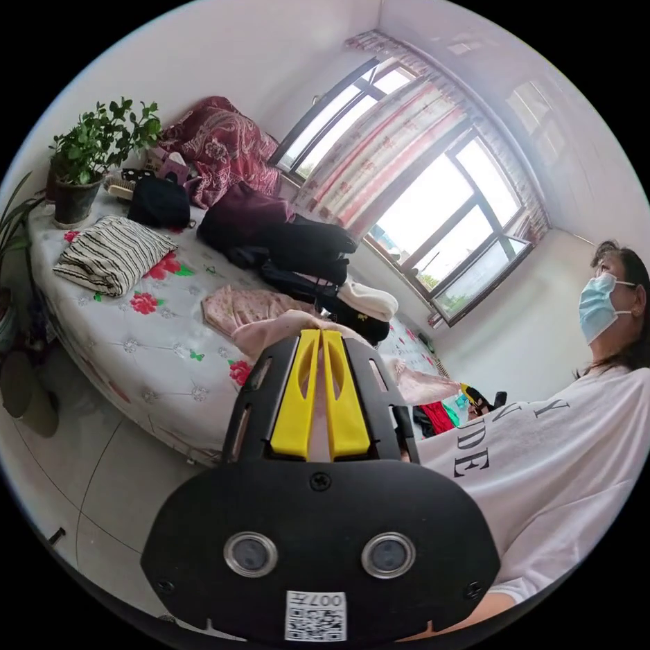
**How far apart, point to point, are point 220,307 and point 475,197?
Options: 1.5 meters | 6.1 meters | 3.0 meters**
3.0 meters

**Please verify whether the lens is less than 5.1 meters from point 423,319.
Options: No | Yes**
Yes

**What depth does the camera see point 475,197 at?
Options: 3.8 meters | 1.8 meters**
1.8 meters

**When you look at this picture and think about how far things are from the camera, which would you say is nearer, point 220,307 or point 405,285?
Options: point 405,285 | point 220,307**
point 220,307

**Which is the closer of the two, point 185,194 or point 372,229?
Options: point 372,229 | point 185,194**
point 185,194

